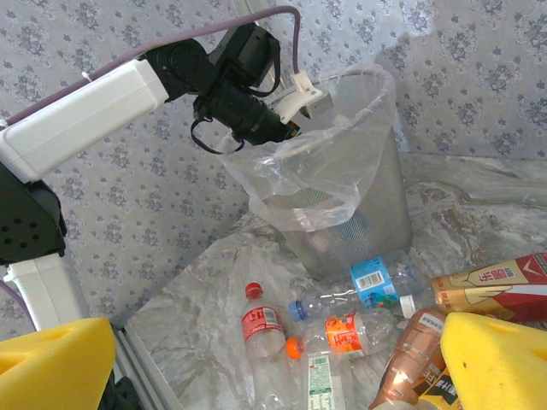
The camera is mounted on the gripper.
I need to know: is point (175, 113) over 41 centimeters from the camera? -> yes
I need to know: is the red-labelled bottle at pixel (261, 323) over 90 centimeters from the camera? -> no
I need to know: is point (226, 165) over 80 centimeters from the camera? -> no
